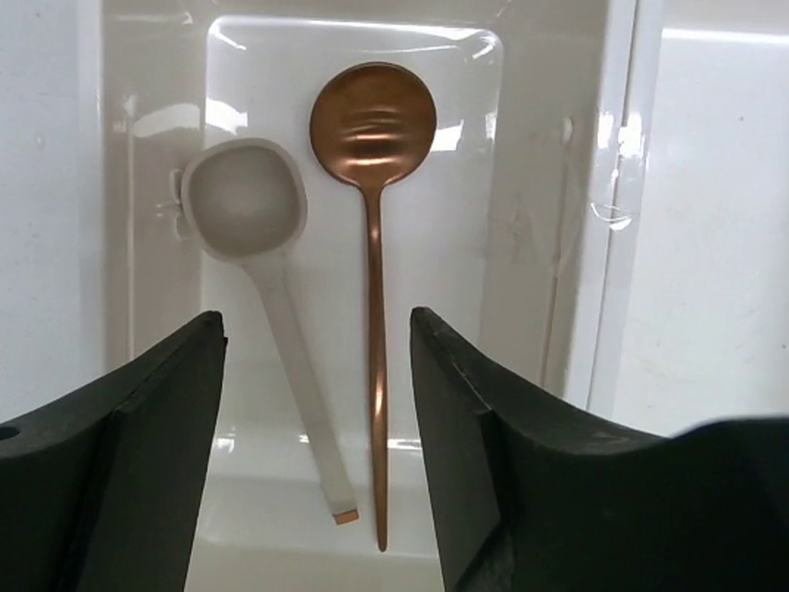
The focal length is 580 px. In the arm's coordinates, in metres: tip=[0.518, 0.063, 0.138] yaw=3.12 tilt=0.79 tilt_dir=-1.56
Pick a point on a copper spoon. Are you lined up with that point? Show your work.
Copper spoon: at (374, 111)
Where the gripper would land if it went straight down: (333, 272)
Error right in the picture ≈ 0.017 m
Error up in the picture ≈ 0.063 m
Picture right, in the arm's axes = (cos(yaw), sin(yaw)) = (cos(3.12), sin(3.12)) = (-1.000, 0.022)
Picture up, in the arm's axes = (-sin(yaw), cos(yaw)) = (-0.022, -1.000)
Move = error right × picture right + error up × picture up = 0.017 × (-1.000, 0.022) + 0.063 × (-0.022, -1.000) = (-0.018, -0.063) m
New position = tip + move = (0.518, 0.063) + (-0.018, -0.063) = (0.500, 0.000) m
Length of the move = √((-0.018)² + (-0.063)²) = 0.066 m
Lined up (within 0.02 m)? 0.066 ≥ 0.02, so no
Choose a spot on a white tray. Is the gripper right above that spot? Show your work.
White tray: at (227, 3)
Where the gripper would land if it went straight down: (333, 272)
Error right in the picture ≈ -0.039 m
Error up in the picture ≈ 0.106 m
Picture right, in the arm's axes = (cos(yaw), sin(yaw)) = (cos(3.12), sin(3.12)) = (-1.000, 0.022)
Picture up, in the arm's axes = (-sin(yaw), cos(yaw)) = (-0.022, -1.000)
Move = error right × picture right + error up × picture up = -0.039 × (-1.000, 0.022) + 0.106 × (-0.022, -1.000) = (0.037, -0.107) m
New position = tip + move = (0.518, 0.063) + (0.037, -0.107) = (0.555, -0.044) m
Length of the move = √(0.037² + (-0.107)²) = 0.113 m
Lined up (within 0.02 m)? 0.113 ≥ 0.02, so no
